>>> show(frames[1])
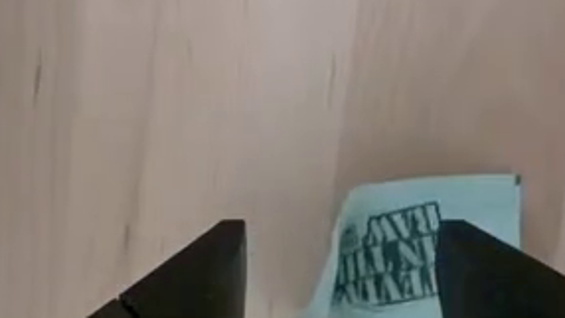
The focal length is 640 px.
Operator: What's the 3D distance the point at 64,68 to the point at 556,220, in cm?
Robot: 11.7 cm
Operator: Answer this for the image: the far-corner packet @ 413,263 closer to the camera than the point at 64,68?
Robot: Yes
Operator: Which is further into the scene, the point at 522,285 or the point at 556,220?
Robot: The point at 556,220
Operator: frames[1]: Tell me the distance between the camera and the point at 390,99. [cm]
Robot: 13.8 cm
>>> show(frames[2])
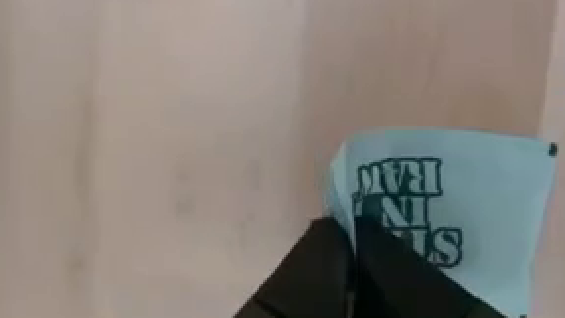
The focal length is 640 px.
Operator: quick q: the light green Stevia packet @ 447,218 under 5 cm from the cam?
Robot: No
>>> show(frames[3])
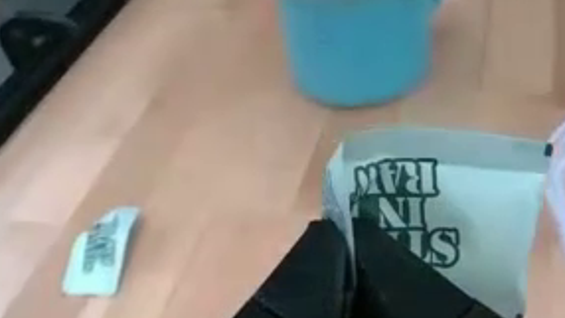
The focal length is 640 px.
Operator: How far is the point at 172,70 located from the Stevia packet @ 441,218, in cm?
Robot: 42.4 cm
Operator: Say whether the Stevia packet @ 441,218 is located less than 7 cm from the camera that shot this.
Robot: No
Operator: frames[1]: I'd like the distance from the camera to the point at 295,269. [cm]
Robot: 14.6 cm
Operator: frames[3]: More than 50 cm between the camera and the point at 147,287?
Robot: No
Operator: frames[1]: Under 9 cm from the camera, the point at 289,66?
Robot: No
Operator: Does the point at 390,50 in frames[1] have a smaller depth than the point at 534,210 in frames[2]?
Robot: No
